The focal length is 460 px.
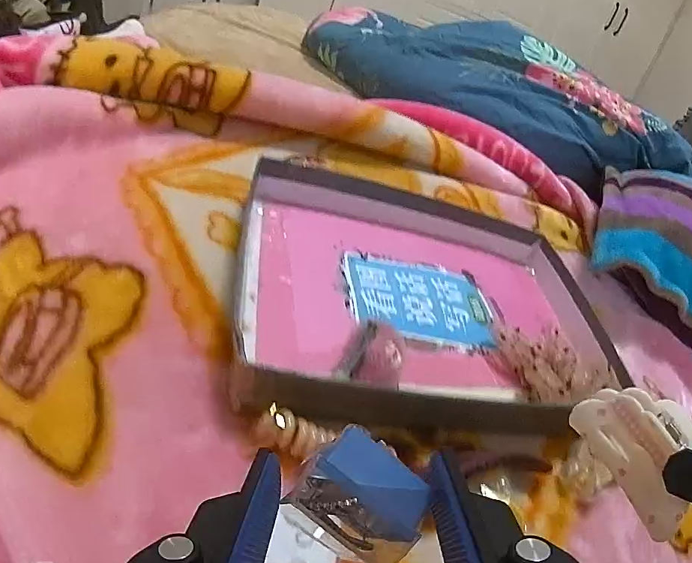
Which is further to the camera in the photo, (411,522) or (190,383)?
(190,383)

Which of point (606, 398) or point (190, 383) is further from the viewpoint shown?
point (190, 383)

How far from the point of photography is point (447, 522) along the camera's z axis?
9.3 cm

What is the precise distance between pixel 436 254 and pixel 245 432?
26.5 cm

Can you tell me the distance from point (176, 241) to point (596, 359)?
36.0 centimetres

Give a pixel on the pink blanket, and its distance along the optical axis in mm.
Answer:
(1, 338), 210 mm

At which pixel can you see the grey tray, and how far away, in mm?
[405, 401], 239 mm

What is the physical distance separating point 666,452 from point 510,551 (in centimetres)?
12.6

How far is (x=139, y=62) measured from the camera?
40.5 centimetres

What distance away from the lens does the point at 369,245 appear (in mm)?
399

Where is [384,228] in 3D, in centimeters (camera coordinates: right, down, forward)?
(3.6, -5.0, 43.1)

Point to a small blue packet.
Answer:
(364,491)

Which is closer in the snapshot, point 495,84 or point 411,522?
point 411,522

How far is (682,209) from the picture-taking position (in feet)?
1.425

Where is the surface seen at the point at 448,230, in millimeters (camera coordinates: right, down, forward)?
(102, -53, 453)

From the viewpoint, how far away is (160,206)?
344 millimetres

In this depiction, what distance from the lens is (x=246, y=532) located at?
3.24 inches

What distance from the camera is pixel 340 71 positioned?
84.4 cm

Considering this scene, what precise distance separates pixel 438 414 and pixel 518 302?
0.202m

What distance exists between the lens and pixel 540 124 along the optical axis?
62.6 centimetres
